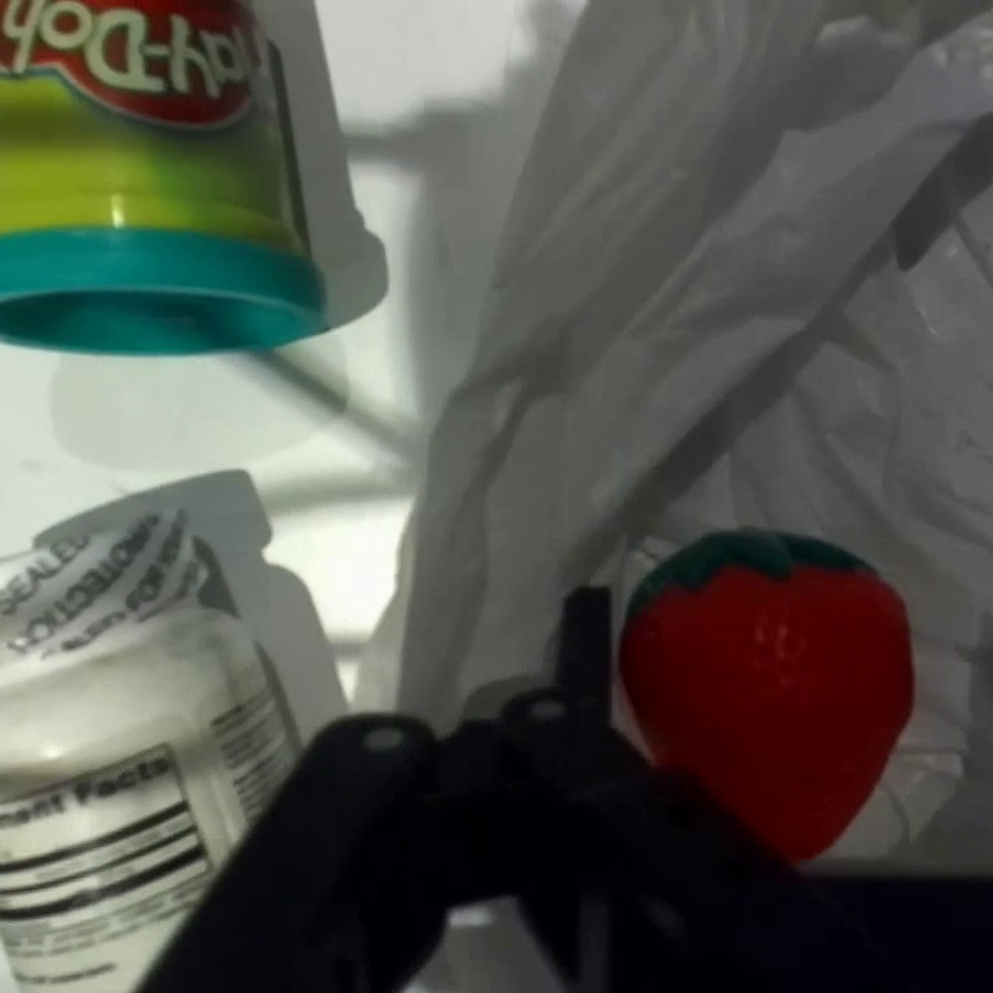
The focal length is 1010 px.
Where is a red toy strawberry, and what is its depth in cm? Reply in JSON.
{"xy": [768, 690], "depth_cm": 14.1}
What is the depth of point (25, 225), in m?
0.127
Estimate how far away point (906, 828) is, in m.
0.182
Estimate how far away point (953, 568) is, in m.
0.172
